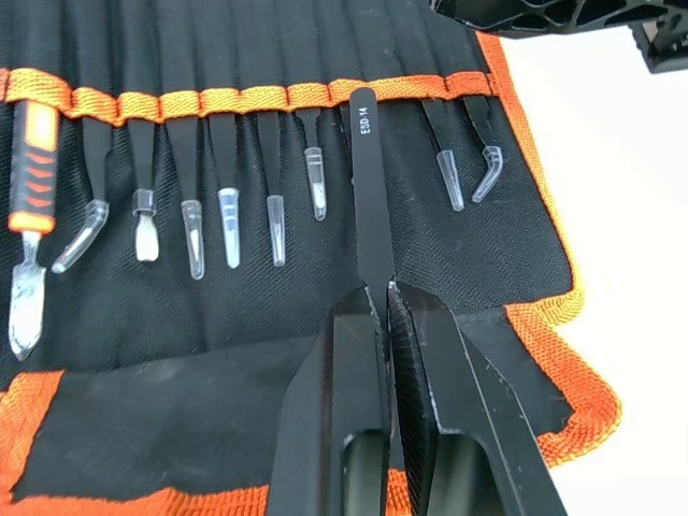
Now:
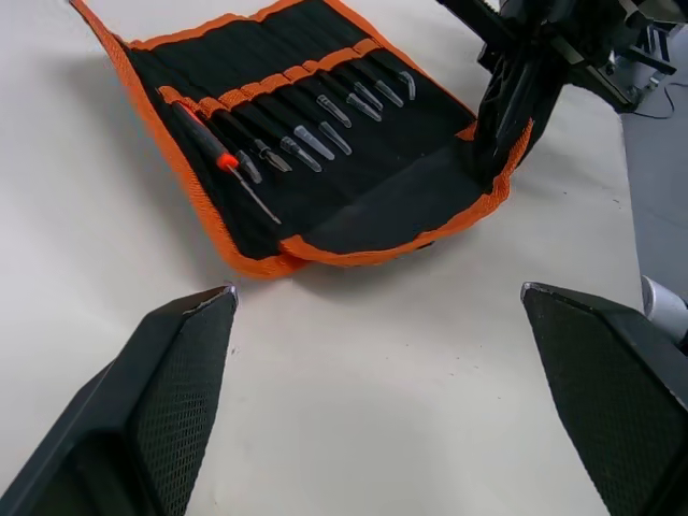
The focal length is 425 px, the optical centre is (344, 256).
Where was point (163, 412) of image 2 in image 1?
on the gripper
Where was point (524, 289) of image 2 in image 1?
on the gripper
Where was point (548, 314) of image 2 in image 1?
on the gripper
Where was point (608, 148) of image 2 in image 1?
out of view
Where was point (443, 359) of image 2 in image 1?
out of view
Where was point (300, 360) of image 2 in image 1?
out of view
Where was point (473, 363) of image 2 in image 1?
out of view
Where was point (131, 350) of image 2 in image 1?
on the gripper
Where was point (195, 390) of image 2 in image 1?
on the gripper
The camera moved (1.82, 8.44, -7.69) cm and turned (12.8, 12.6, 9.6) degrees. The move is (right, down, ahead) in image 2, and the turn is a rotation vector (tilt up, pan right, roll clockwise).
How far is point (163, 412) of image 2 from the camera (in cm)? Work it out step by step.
Match in image 1: it moves with the camera, so can't triangulate
Depth: about 6.2 cm
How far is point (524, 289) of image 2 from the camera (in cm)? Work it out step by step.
Match in image 1: it moves with the camera, so can't triangulate
Depth: about 10.5 cm
